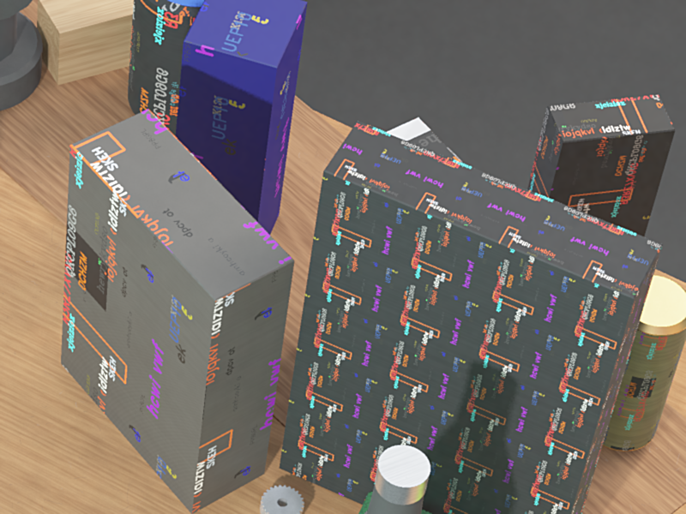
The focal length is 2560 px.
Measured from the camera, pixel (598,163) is 176 cm away.
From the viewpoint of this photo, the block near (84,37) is 194 cm away.
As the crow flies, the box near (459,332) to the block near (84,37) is 51 cm.
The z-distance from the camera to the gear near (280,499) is 172 cm.
